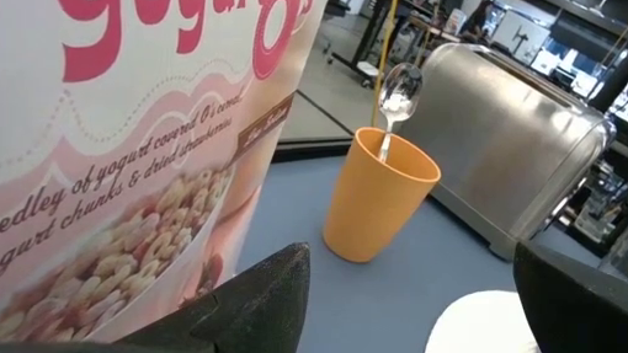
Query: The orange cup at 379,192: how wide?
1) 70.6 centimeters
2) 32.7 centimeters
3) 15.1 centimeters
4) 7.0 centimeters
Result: 4)
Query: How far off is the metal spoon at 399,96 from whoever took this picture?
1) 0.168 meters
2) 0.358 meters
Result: 2)
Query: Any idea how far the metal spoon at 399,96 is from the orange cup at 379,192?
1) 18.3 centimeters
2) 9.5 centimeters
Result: 2)
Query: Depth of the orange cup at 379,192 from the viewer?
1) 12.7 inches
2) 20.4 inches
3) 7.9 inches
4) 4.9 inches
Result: 1)
